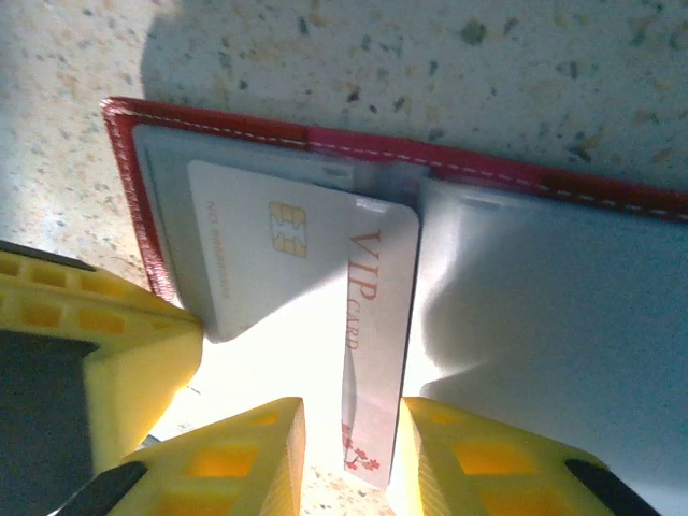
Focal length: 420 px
Exercise: find the lateral displacement from the fingertips to the red card holder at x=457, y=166.
right by 0.7 in
wrist camera: gripper needs up or down to point at the red card holder?
[a] down
[b] up
[b]
